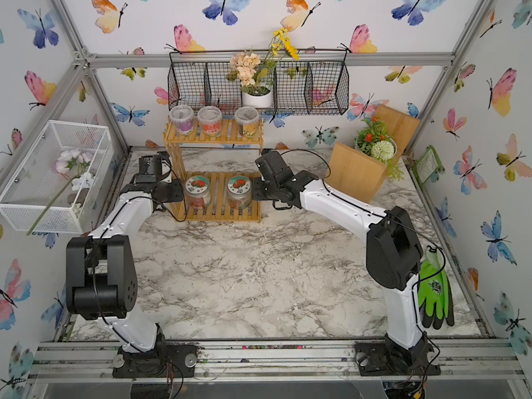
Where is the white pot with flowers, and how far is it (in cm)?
(254, 71), 83.7 cm
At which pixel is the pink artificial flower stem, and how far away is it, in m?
(70, 162), 0.756 m
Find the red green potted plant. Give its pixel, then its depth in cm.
(373, 141), 93.9 cm
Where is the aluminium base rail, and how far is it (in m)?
(473, 360), 0.764 m
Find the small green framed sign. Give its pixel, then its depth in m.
(430, 162), 1.121 m
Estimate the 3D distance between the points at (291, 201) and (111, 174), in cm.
82.9
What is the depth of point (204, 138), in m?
0.879
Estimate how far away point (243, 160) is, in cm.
119.3
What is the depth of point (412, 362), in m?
0.639
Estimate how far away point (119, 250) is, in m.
0.469
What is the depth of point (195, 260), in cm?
93.2
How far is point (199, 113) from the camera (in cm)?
85.0
